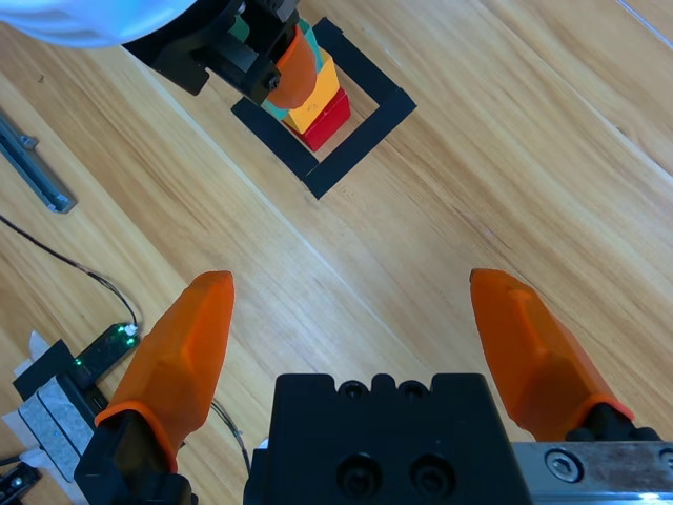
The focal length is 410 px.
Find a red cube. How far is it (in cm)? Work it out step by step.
Position in the image: (330, 113)
Opposite edges: (306, 145), (348, 97)
Size in the image = sqrt((348 - 306)**2 + (145 - 97)**2) = 64 px
True size ~ 4.4 cm
Depth = focal length * true size / size in the image = 410 * 4.4 / 64 = 28.2 cm
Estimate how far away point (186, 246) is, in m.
0.323
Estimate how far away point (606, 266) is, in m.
0.289
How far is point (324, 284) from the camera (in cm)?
31.1
